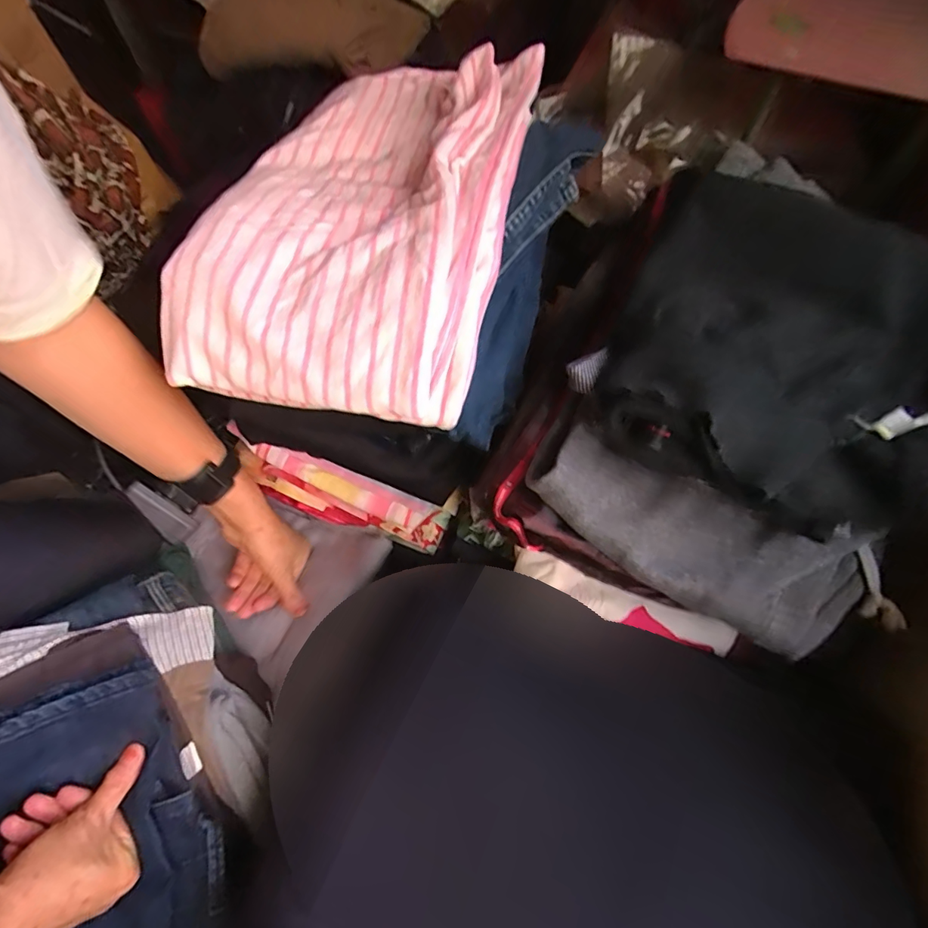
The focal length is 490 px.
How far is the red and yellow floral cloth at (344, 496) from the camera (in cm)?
55.3
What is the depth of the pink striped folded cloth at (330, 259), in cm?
40.5
